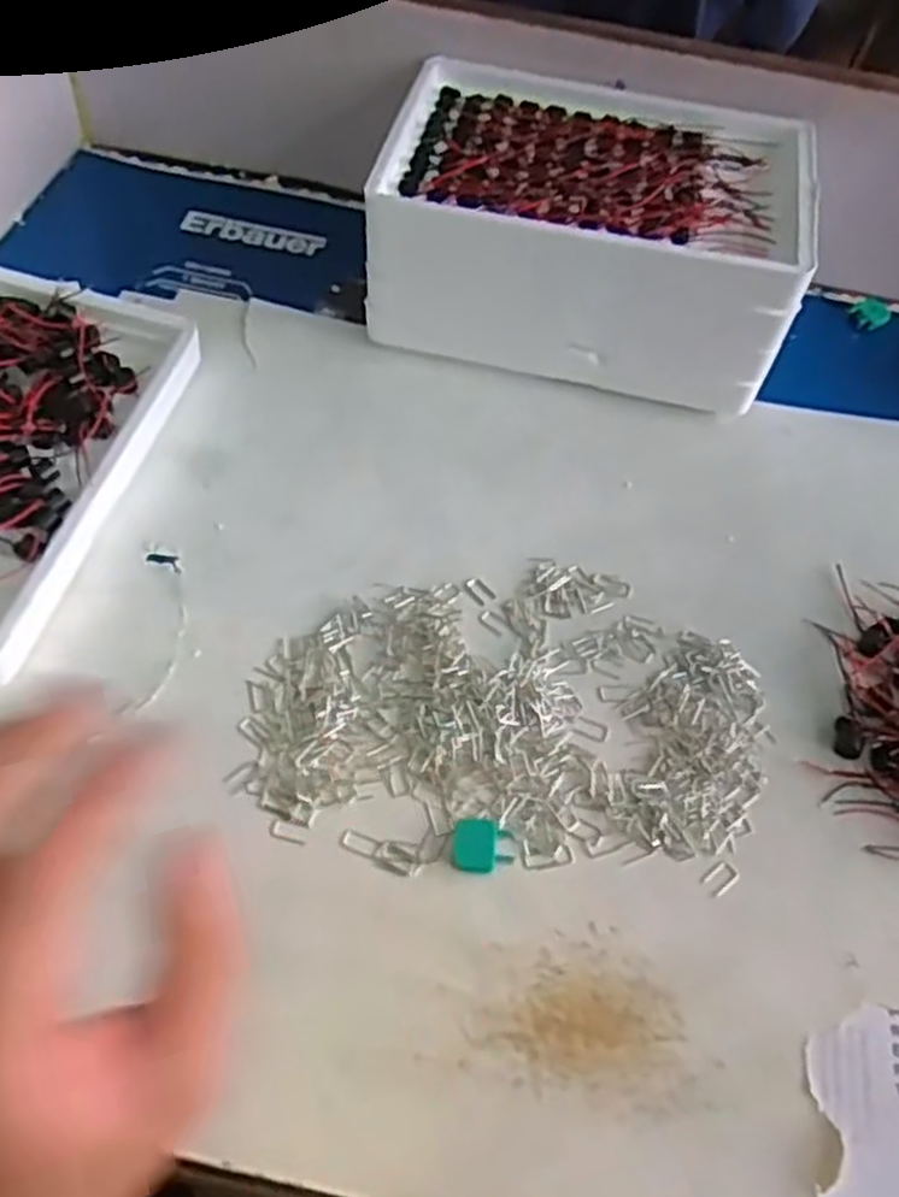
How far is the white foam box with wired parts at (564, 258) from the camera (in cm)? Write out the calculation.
Edge pixels: (364, 190), (815, 273)
True size ≈ 27.7 cm
Size in the image = √((815 − 364)² + (273 − 190)²) = 459 px
Focal length ≈ 900 px
Depth = focal length × true size ÷ size in the image = 900 × 27.7 ÷ 459 = 54.3 cm
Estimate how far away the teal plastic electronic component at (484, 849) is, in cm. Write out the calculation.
Edge pixels: (449, 857), (514, 857)
True size ≈ 2.7 cm
Size in the image = 514 − 449 = 65 px
Depth = focal length × true size ÷ size in the image = 900 × 2.7 ÷ 65 = 37.4 cm
